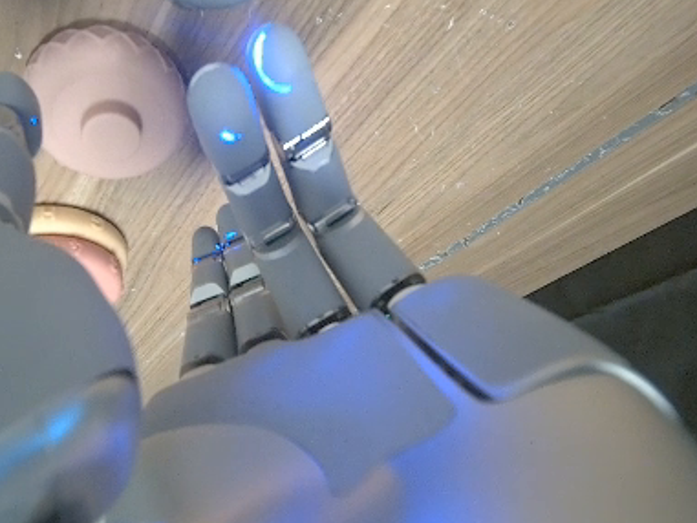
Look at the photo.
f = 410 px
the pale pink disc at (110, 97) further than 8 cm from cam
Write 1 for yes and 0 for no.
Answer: 1
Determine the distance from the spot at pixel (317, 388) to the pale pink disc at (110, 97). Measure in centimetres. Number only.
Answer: 15.9
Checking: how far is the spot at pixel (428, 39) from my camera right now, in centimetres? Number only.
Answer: 22.6
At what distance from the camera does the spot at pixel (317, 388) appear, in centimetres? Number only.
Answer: 6.9
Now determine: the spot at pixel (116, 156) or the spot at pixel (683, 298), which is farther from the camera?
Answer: spot at pixel (683, 298)
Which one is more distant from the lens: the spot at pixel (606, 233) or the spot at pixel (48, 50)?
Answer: spot at pixel (606, 233)
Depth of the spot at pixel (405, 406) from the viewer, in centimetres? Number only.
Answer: 6.7
